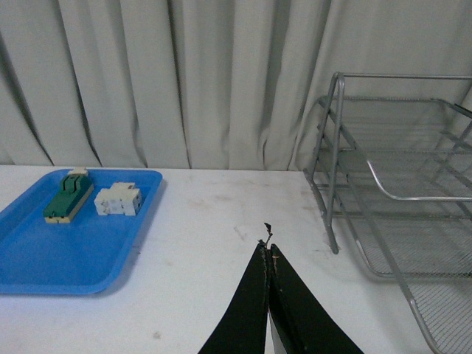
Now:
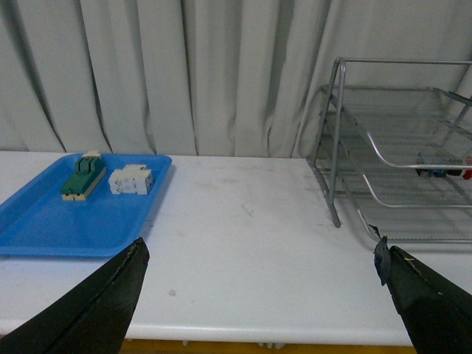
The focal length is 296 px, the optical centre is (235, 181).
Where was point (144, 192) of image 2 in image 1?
[132, 213]
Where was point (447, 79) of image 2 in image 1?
[452, 89]
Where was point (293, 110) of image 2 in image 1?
[289, 123]
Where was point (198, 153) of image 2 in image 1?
[190, 166]
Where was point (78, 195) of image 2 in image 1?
[62, 217]
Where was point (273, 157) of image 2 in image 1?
[270, 170]
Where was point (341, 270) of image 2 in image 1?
[339, 306]
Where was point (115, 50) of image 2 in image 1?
[99, 62]
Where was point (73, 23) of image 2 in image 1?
[53, 33]
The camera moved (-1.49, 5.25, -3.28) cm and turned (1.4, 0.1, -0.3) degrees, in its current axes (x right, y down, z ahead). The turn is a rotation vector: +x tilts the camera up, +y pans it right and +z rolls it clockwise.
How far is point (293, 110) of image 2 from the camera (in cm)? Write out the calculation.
Match in image 1: (289, 123)
Lens distortion: small
Without the rotation = (289, 123) rotated by (-1.4, -0.1, 0.3) degrees = (289, 131)
Shift in y = 131 - 110 = 21 px
Pixels from centre = 131 - 181 = -50 px
Depth = (focal length * move down - pixels from centre * move ahead) / shift = (296 * 5.25 - (-50) * (-3.28)) / 21 = (1554 - 164) / 21 = 1390 / 21 = 66.2 cm
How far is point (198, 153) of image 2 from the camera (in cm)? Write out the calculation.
Match in image 1: (190, 166)
Lens distortion: small
Without the rotation = (190, 166) rotated by (-1.4, -0.1, 0.3) degrees = (190, 173)
Shift in y = 173 - 153 = 20 px
Pixels from centre = 173 - 181 = -8 px
Depth = (focal length * move down - pixels from centre * move ahead) / shift = (296 * 5.25 - (-8) * (-3.28)) / 20 = (1554 - 26.24) / 20 = 1527.76 / 20 = 76.4 cm
